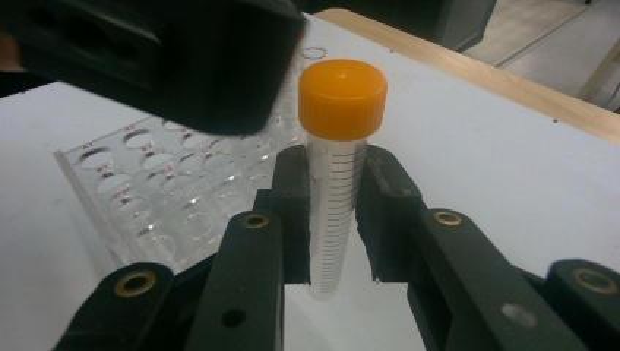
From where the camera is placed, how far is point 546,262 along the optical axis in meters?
0.21

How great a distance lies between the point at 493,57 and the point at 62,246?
2.17 metres

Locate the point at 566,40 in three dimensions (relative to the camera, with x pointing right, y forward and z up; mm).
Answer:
(1652, 2029, 868)

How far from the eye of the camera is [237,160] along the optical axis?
179mm

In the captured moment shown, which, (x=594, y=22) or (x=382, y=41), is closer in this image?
(x=382, y=41)

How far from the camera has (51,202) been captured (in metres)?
0.23

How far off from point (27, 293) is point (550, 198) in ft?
1.20

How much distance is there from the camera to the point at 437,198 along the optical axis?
245mm

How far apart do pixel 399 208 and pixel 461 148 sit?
240 mm

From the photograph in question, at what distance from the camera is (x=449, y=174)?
0.858 ft

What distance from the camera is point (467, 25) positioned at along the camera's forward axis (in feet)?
5.19

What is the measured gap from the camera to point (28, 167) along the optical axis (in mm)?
258

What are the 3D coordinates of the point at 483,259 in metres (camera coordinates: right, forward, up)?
(0.032, 0.059, -0.016)

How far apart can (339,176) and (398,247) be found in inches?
0.92

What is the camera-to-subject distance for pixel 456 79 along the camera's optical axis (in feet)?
1.19

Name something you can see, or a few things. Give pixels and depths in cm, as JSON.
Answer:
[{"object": "tube", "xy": [337, 182], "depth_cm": 8.1}]

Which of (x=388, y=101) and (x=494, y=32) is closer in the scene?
(x=388, y=101)

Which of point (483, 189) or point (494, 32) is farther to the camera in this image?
point (494, 32)
